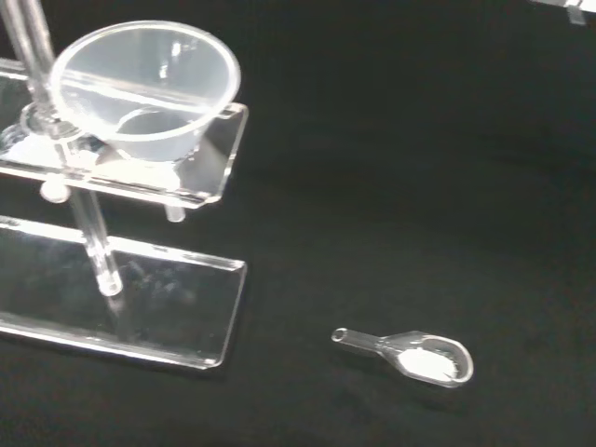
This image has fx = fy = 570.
which is nearer, pixel (343, 289) or pixel (122, 390)
Answer: pixel (122, 390)
Please tell me the depth of pixel (156, 79) as seen from the camera. Measure in metres. Roughly is fine.
Answer: 0.32
Camera-to-funnel range (metres)? Roughly is fine.
Answer: 0.32
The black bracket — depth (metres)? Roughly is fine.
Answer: Not in frame.
